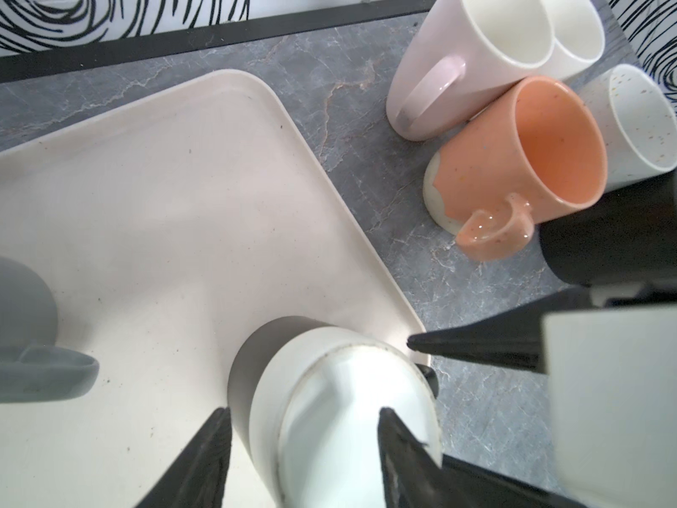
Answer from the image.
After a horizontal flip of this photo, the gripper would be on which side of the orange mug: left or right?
Right.
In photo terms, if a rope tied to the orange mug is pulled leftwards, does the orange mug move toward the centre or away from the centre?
Toward the centre.
